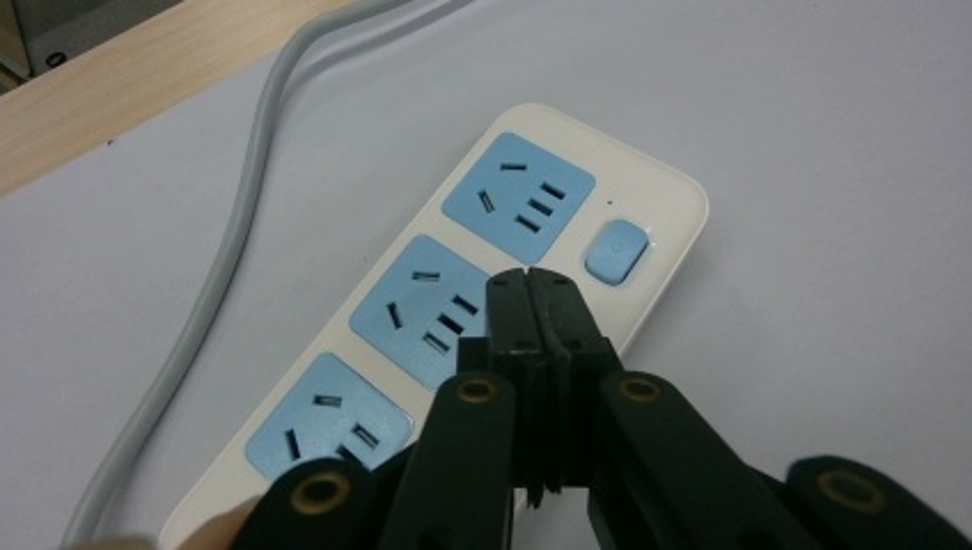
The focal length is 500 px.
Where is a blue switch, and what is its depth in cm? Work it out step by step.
Pixel: (622, 239)
Edges: (597, 278), (633, 225)
Apparent size = √((633 − 597)² + (278 − 225)²) = 64 px
Real size ≈ 1.8 cm
Distance from the camera = focal length × real size ÷ apparent size = 500 × 1.8 ÷ 64 = 14.1 cm
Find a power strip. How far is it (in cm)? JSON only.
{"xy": [555, 200], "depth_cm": 14.4}
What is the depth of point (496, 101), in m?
0.20
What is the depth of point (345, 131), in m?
0.20
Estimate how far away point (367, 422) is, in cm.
12.7
